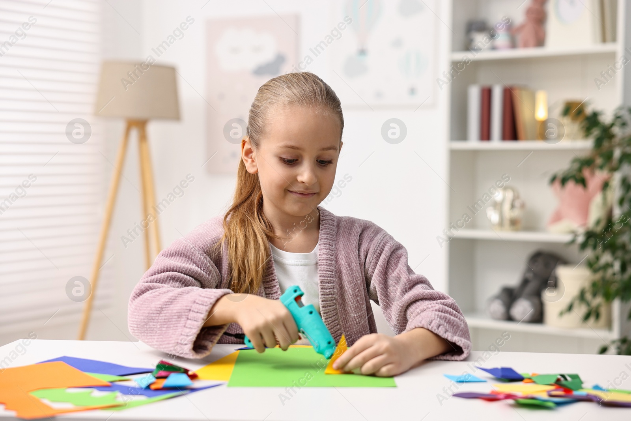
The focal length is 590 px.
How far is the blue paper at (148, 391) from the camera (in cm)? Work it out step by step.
Opposite edges: (90, 387), (210, 387)
Actual size: about 14.7 cm
Size in pixels = 210 - 90 = 120 px
Distance = focal length * actual size / size in pixels = 590 * 14.7 / 120 = 72.3 cm
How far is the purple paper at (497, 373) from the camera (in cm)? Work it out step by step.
Opposite edges: (476, 367), (519, 374)
Actual size: about 6.0 cm
Size in pixels = sqrt((519 - 476)^2 + (374 - 367)^2) = 44 px
Distance = focal length * actual size / size in pixels = 590 * 6.0 / 44 = 80.5 cm
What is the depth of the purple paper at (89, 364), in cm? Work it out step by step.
Opposite edges: (39, 362), (153, 369)
Actual size: about 15.7 cm
Size in pixels = sqrt((153 - 39)^2 + (369 - 362)^2) = 114 px
Distance = focal length * actual size / size in pixels = 590 * 15.7 / 114 = 81.3 cm
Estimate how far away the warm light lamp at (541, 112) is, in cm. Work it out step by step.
Opposite edges: (541, 90), (541, 139)
Actual size: about 20.7 cm
Size in pixels = 139 - 90 = 49 px
Distance = focal length * actual size / size in pixels = 590 * 20.7 / 49 = 249.2 cm
